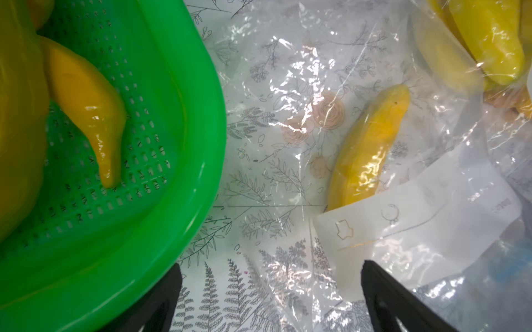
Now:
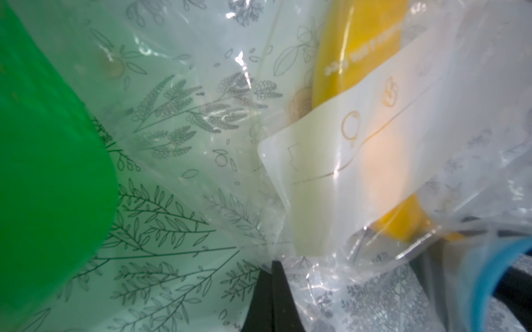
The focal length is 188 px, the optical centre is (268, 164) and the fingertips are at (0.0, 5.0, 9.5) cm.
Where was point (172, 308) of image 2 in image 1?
[207, 240]
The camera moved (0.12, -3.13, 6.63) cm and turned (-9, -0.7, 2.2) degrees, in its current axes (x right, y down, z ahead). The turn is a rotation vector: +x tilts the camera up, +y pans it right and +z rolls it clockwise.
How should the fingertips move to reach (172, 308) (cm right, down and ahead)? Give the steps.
Same point in image 1: (207, 240)
Lens distortion: small
Corrected for the turn = (207, 240) rotated by (9, 0.7, -2.2) degrees = (215, 209)
Disparity in y = 209 - 308 = -99 px
Pixels from centre = 209 - 164 = 45 px
Depth = (focal length * move down - pixels from centre * move ahead) / disparity = (188 * (-3.13) - 45 * 6.63) / (-99) = (-588.44 - 298.35) / (-99) = -886.79 / (-99) = 9.0 cm
Right of the camera: about -4.6 cm
Down from the camera: about 6.5 cm
Offset = (right, down, depth) - fingertips = (-4.6, 6.5, 9.0) - (0.0, 5.0, 9.5) = (-4.6, 1.5, -0.5) cm
Would the fingertips close on that exact spot? maybe
